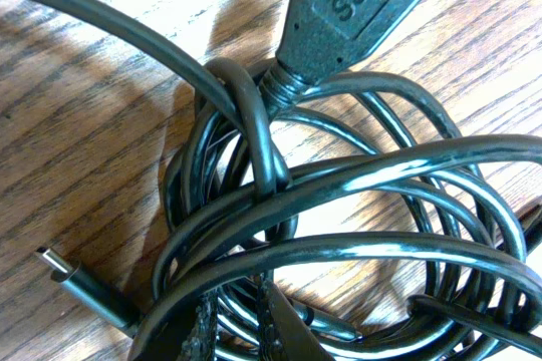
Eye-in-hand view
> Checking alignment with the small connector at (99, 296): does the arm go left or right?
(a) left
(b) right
a
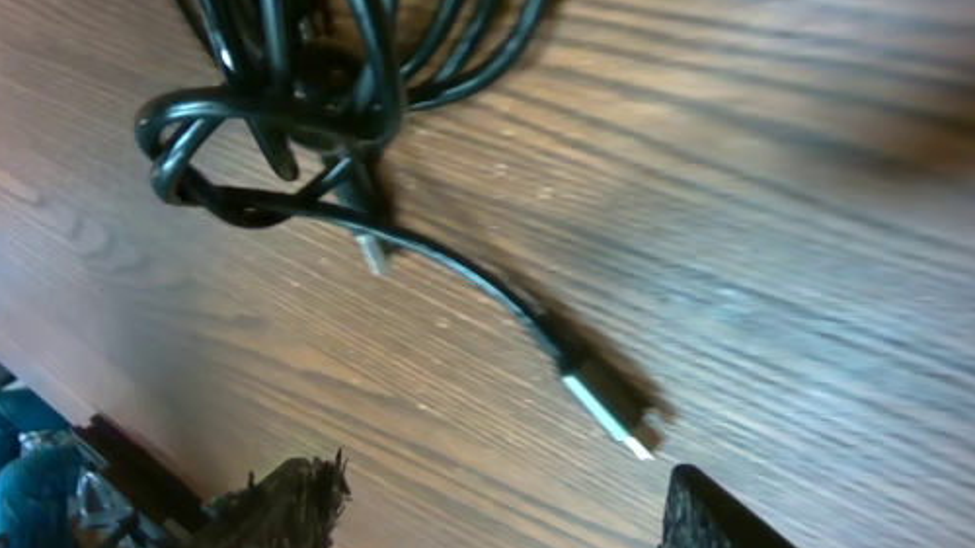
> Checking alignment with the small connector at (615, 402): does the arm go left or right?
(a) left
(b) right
b
